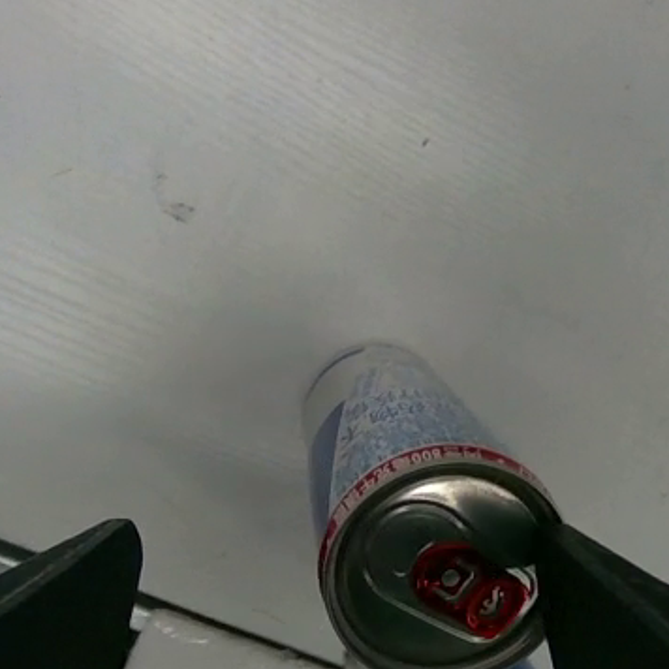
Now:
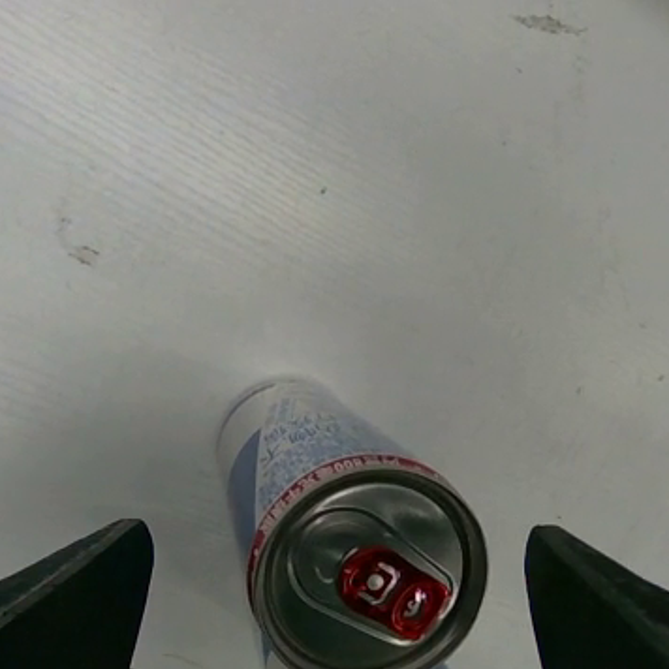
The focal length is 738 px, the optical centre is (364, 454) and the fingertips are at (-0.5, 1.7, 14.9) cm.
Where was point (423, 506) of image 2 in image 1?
[504, 501]
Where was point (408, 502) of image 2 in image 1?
[488, 497]
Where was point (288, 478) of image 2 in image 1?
[364, 465]
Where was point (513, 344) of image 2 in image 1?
[625, 310]
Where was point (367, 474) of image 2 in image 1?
[445, 467]
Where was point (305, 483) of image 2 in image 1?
[380, 474]
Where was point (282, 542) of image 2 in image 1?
[355, 532]
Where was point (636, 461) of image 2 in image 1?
out of view
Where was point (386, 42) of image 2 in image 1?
out of view
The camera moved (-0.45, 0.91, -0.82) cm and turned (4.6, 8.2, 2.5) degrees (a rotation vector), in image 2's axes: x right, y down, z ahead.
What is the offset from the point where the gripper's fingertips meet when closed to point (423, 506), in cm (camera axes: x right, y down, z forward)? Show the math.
In image 1: (504, 501)
Lens distortion: small
Corrected for the turn = (504, 501) rotated by (-4.6, -8.2, -2.5) degrees = (401, 556)
Disparity in y = 556 − 506 = 50 px
Pixels from centre = 556 − 454 = 102 px
Depth = (focal length × move down − pixels from centre × move ahead) ÷ disparity = (738 × 0.91 − 102 × (-0.82)) ÷ 50 = (671.58 − (-83.64)) ÷ 50 = 755.22 ÷ 50 = 15.1 cm
Right of the camera = (x − centre x) × depth ÷ focal length = (423 − 364) × 15.1 ÷ 738 = 1.2 cm
Down from the camera = (y − centre y) × depth ÷ focal length = (506 − 454) × 15.1 ÷ 738 = 1.1 cm
Offset = (right, down, depth) − fingertips = (1.2, 1.1, 15.1) − (-0.5, 1.7, 14.9) = (1.7, -0.6, 0.2) cm
Between the fingers? maybe
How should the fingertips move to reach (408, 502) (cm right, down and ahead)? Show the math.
In image 1: (488, 497)
Lens distortion: small
Corrected for the turn = (488, 497) rotated by (-4.6, -8.2, -2.5) degrees = (385, 553)
Disparity in y = 553 − 502 = 51 px
Pixels from centre = 553 − 454 = 99 px
Depth = (focal length × move down − pixels from centre × move ahead) ÷ disparity = (738 × 0.91 − 99 × (-0.82)) ÷ 51 = (671.58 − (-81.18)) ÷ 51 = 752.76 ÷ 51 = 14.8 cm
Right of the camera = (x − centre x) × depth ÷ focal length = (408 − 364) × 14.8 ÷ 738 = 0.9 cm
Down from the camera = (y − centre y) × depth ÷ focal length = (502 − 454) × 14.8 ÷ 738 = 1.0 cm
Offset = (right, down, depth) − fingertips = (0.9, 1.0, 14.8) − (-0.5, 1.7, 14.9) = (1.4, -0.7, -0.1) cm
Between the fingers? yes
